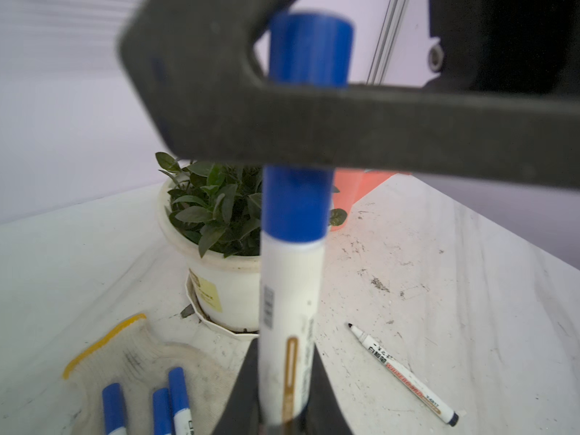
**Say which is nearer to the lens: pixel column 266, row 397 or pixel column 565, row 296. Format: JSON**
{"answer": "pixel column 266, row 397"}

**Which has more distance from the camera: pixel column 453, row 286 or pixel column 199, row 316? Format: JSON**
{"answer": "pixel column 453, row 286"}

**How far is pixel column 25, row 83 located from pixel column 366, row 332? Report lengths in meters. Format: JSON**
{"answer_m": 0.510}

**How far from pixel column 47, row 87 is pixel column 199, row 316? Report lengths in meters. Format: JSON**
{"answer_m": 0.336}

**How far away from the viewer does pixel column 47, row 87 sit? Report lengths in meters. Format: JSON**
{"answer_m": 0.304}

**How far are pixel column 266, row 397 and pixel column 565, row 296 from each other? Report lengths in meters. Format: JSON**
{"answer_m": 0.552}

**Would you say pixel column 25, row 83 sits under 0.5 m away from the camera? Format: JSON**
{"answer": true}

